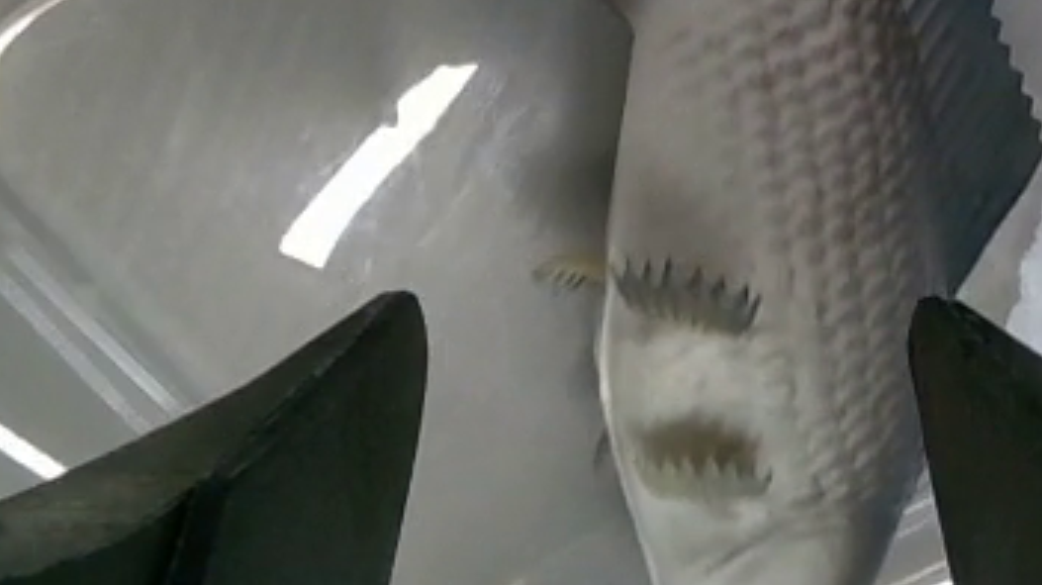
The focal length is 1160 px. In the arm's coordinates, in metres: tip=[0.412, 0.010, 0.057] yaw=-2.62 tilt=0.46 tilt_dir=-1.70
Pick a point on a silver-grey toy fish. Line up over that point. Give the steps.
Silver-grey toy fish: pixel (826, 132)
Spot straight below the gripper: (664, 300)
Offset right in the image ≈ 0.022 m
Offset up in the image ≈ 0.022 m
Image right, in the arm's axes = (cos(yaw), sin(yaw)) = (cos(-2.62), sin(-2.62)) = (-0.867, -0.498)
Image up, in the arm's axes = (-sin(yaw), cos(yaw)) = (0.498, -0.867)
Move = offset right × image right + offset up × image up = 0.022 × (-0.867, -0.498) + 0.022 × (0.498, -0.867) = (-0.008, -0.030) m
New position = tip + move = (0.412, 0.010) + (-0.008, -0.030) = (0.404, -0.020) m
Length of the move = √((-0.008)² + (-0.030)²) = 0.031 m
Lined up before the move (within 0.02 m)? 0.031 ≥ 0.02, so no
